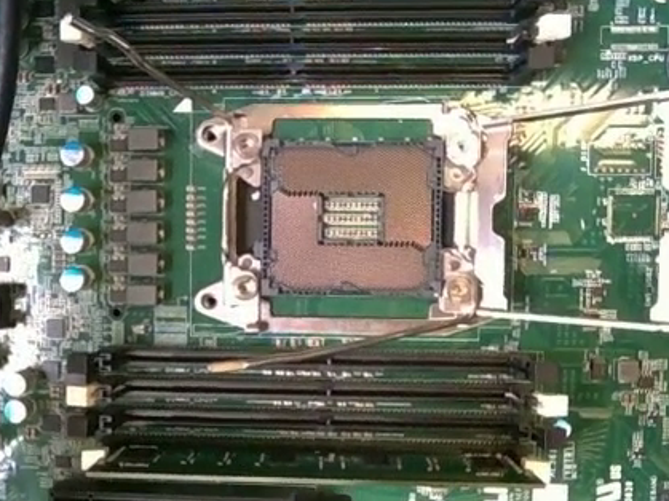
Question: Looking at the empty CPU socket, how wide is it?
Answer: 0.058 meters

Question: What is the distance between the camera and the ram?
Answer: The camera is 0.199 meters from the ram.

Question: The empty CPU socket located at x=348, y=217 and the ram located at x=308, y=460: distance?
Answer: approx 0.079 meters

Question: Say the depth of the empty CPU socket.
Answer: Roughly 0.208 meters from the viewpoint.

